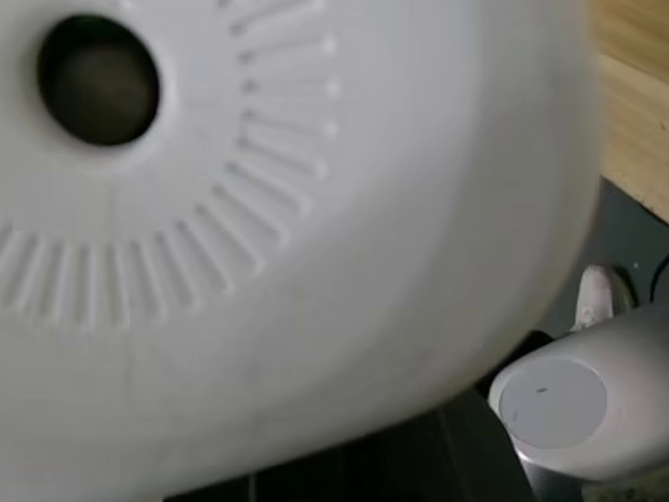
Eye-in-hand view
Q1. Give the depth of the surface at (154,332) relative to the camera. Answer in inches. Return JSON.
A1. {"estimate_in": 2.2}

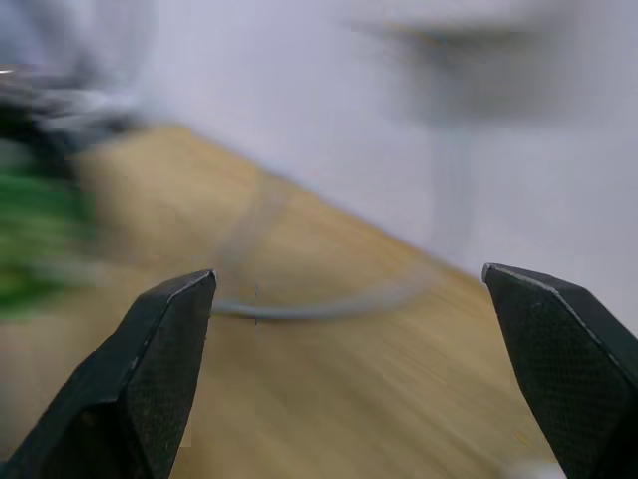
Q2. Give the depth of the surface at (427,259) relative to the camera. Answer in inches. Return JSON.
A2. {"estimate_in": 13.5}

